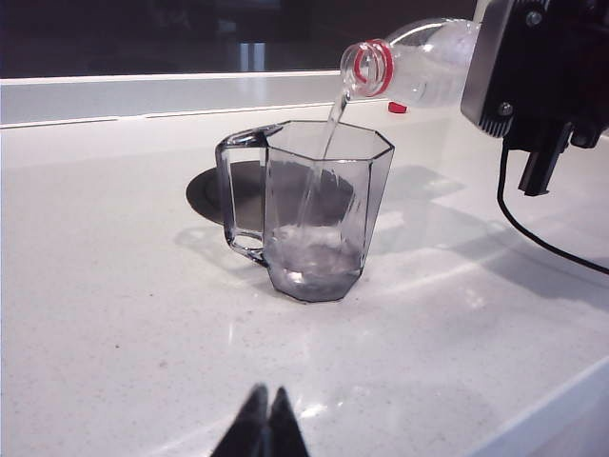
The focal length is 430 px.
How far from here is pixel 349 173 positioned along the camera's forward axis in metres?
0.238

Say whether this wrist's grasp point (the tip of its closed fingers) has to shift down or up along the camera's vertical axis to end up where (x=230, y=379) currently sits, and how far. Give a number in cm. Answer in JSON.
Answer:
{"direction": "down", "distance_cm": 4.0}

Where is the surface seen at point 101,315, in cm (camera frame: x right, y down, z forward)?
(-12.6, 5.1, 25.9)

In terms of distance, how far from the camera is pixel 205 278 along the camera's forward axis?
298 millimetres

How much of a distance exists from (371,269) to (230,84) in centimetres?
49.4

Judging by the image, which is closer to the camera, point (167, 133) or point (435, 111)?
point (167, 133)

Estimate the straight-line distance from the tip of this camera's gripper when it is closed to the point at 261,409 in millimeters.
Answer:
125

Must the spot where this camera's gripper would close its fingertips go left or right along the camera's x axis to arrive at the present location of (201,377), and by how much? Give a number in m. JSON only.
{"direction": "left", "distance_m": 0.048}

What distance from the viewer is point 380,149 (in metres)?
0.267

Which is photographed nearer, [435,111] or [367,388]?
[367,388]

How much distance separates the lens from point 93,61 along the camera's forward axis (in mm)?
608

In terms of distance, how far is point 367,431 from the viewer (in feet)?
0.668

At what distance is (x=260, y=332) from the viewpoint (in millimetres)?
256

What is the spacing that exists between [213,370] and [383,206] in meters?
0.248

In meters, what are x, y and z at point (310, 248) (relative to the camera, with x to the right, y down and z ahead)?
(-0.001, 0.012, 0.267)

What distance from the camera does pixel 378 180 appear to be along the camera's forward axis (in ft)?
0.832

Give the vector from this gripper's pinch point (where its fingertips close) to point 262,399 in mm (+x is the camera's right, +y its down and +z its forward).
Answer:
(-16, 46, 120)

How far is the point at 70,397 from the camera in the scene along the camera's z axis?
0.682ft

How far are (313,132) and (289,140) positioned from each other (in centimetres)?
1.9

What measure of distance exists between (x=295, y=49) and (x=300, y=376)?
2.166 ft

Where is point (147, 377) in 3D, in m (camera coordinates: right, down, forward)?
(-0.084, 0.075, 0.221)

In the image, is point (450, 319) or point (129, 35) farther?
point (129, 35)

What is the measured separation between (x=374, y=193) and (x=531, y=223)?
9.14 inches

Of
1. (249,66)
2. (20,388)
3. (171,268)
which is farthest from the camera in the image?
(249,66)

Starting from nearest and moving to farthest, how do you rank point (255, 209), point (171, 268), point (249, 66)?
point (171, 268), point (255, 209), point (249, 66)

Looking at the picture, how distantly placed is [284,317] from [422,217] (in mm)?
194

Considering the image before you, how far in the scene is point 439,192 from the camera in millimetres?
462
